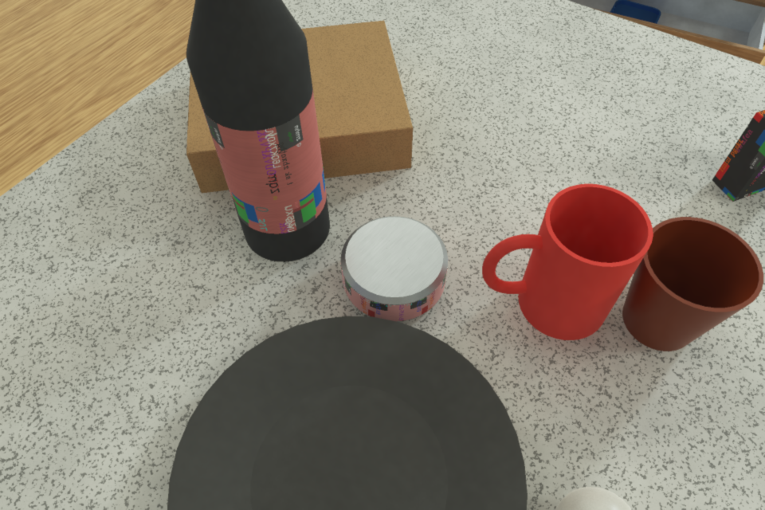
### Camera distance of the cup @ 692,275? Round it.
Looking through the camera, the cup @ 692,275 is about 46 cm away.

### Camera distance of the can @ 394,268? Round it.
Looking through the camera, the can @ 394,268 is about 46 cm away.

### Camera distance of the mug @ 568,279? Round it.
Looking through the camera, the mug @ 568,279 is about 40 cm away.

### Camera distance of point 18,301? Round it.
Looking through the camera, point 18,301 is about 49 cm away.

### Camera distance of point 272,433? Round it.
Looking through the camera, point 272,433 is about 42 cm away.

### Camera distance of point 146,392? Round it.
Looking through the camera, point 146,392 is about 44 cm away.

### Which one is closer to the lens, point 335,348 or point 208,142, in this image?
In the depth comparison of point 335,348 and point 208,142, the closer one is point 335,348.

### Please report the distance between the lens and point 293,353. Round it.
Point 293,353 appears at a camera distance of 44 cm.

